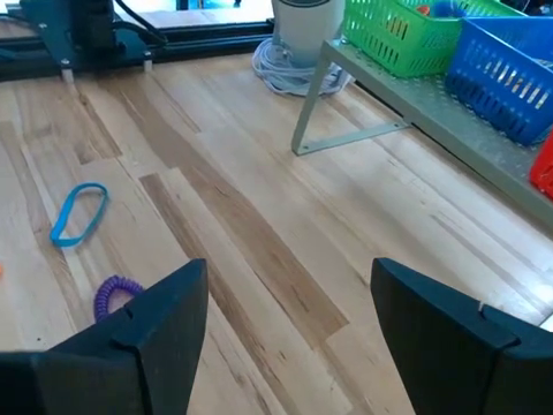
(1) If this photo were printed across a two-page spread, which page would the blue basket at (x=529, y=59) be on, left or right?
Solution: Right.
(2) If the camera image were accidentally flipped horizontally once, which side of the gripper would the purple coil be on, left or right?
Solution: Right.
